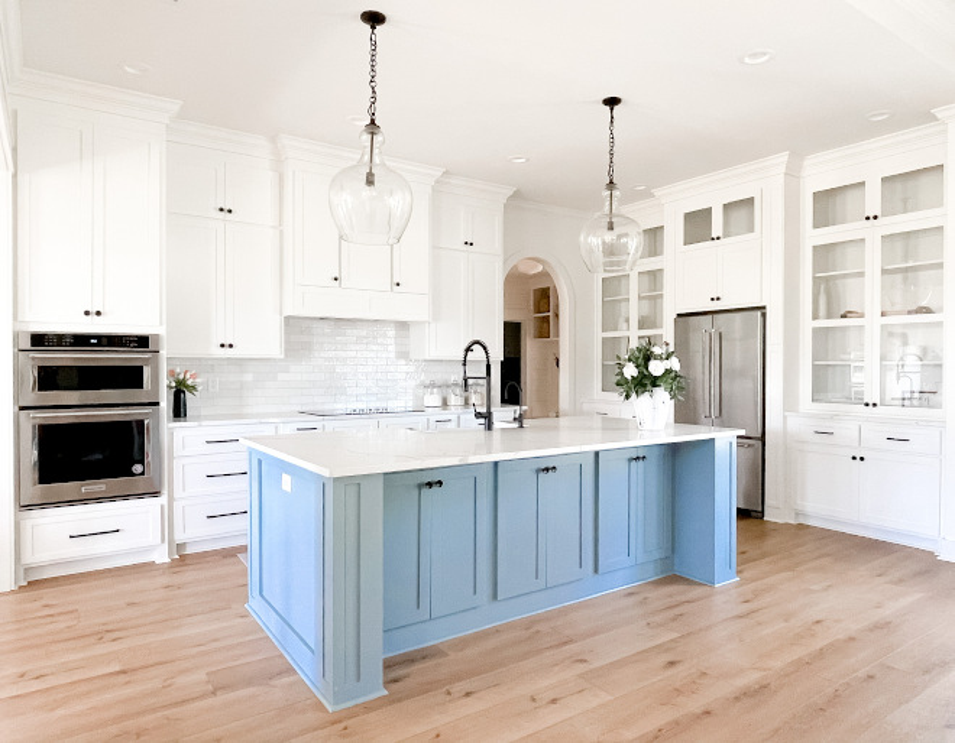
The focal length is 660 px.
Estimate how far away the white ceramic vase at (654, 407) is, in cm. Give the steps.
Opposite edges: (654, 389), (654, 431)
Physical span ≈ 24.1 cm
Span in pixels = 431 - 389 = 42 px
Depth = focal length * physical span / span in pixels = 660 * 24.1 / 42 = 378.7 cm
